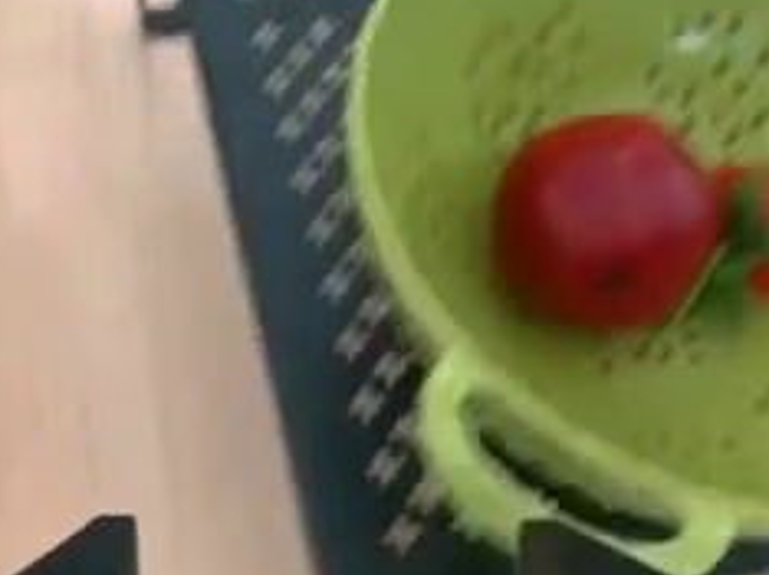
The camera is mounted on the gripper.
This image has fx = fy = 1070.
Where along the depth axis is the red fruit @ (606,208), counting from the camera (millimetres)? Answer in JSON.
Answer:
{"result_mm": 222}
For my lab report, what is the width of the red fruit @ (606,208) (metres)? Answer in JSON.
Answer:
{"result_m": 0.047}
